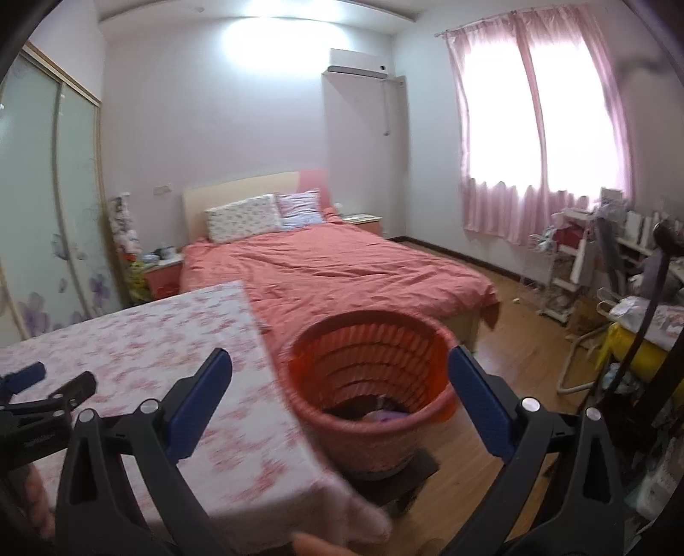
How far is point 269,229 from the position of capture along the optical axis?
2.300 metres

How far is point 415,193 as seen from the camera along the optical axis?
121.92 inches

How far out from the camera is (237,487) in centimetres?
17.7

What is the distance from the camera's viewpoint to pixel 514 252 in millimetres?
2080

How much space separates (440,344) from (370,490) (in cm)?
31.7

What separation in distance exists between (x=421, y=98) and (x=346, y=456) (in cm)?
341.1

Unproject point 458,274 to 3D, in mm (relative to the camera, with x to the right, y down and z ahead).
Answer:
(574, -24, 1199)

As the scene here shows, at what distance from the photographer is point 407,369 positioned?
49.4cm

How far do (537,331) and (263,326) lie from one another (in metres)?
1.721

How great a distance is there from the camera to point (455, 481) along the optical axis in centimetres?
68.5

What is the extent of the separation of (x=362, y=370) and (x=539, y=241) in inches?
72.14

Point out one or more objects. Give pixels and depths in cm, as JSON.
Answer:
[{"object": "basket", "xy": [368, 377], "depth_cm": 54.2}]

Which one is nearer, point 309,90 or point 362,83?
point 309,90

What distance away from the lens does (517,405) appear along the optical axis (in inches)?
2.50

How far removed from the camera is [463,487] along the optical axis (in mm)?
651

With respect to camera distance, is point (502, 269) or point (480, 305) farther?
point (502, 269)

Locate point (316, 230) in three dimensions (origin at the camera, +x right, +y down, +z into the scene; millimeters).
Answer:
(-213, -429, 2260)

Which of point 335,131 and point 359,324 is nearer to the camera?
point 359,324
